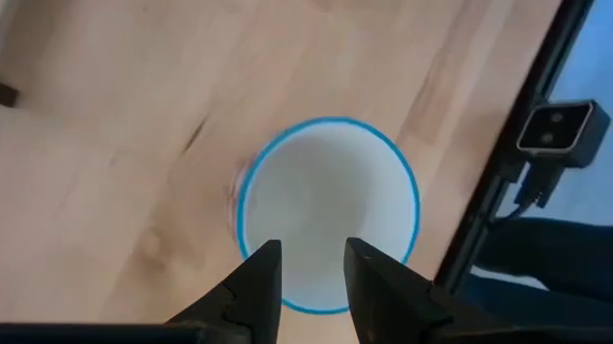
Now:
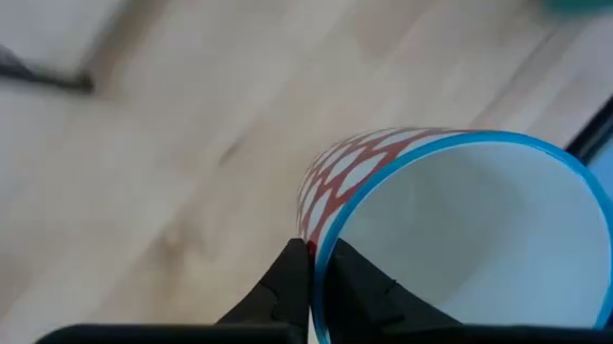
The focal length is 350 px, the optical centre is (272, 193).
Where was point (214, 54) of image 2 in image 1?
[148, 32]
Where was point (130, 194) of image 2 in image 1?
[90, 208]
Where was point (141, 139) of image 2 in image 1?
[88, 143]
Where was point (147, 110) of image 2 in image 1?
[88, 109]
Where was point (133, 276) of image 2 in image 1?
[117, 303]
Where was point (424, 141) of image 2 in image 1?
moved
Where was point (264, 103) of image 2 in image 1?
[216, 76]
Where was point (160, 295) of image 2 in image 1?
[153, 316]
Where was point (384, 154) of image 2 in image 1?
moved
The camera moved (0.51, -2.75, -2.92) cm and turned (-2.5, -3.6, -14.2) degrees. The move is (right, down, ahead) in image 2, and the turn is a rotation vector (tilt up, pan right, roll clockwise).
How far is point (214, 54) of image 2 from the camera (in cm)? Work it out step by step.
Same point in image 1: (148, 32)
Lens distortion: small
With the camera's turn undone = (148, 32) rotated by (2.5, 3.6, 14.2) degrees = (215, -7)
Parallax in y = -7 - 54 = -61 px
Pixels from centre = -7 - 193 = -200 px
Depth = (focal length * move down - pixels from centre * move ahead) / parallax = (350 * (-2.75) - (-200) * (-2.92)) / (-61) = (-962.5 - 584) / (-61) = -1546.5 / (-61) = 25.4 cm
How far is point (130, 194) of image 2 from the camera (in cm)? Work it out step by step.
Same point in image 1: (90, 208)
Lens distortion: small
With the camera's turn undone = (90, 208) rotated by (2.5, 3.6, 14.2) degrees = (120, 151)
Parallax in y = 151 - 194 = -43 px
Pixels from centre = 151 - 193 = -42 px
Depth = (focal length * move down - pixels from centre * move ahead) / parallax = (350 * (-2.75) - (-42) * (-2.92)) / (-43) = (-962.5 - 122.64) / (-43) = -1085.14 / (-43) = 25.2 cm
